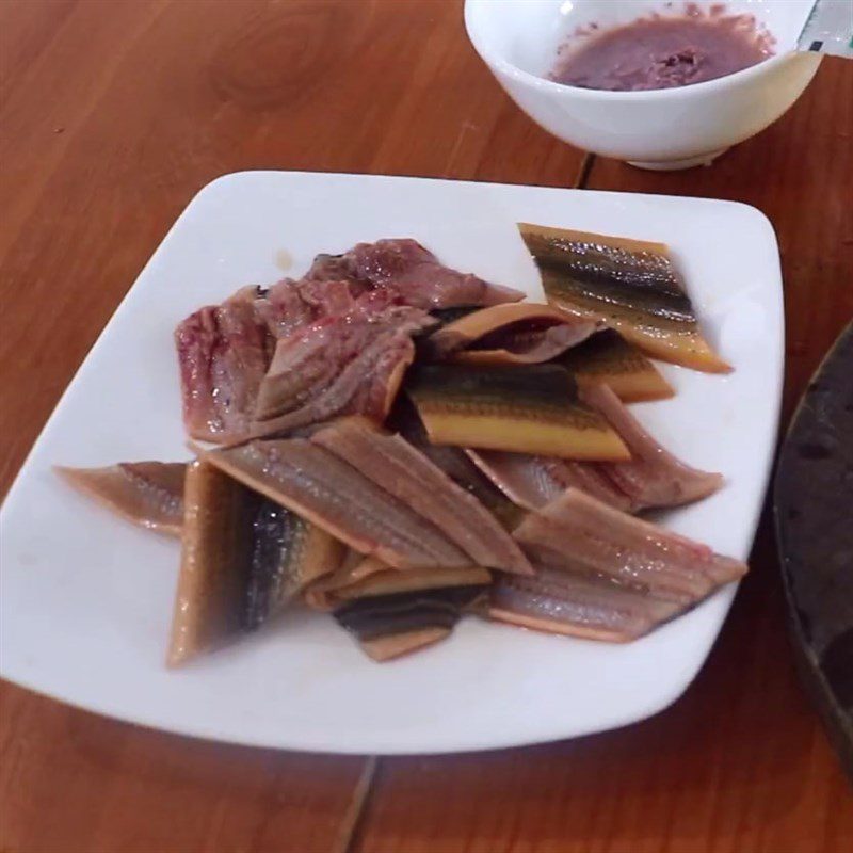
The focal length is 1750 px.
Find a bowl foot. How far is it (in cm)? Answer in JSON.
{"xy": [678, 162], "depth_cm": 56.0}
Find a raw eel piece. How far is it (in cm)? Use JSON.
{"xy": [338, 500], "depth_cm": 44.4}
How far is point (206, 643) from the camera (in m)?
0.432
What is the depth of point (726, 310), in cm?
49.4
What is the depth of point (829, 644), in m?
0.409
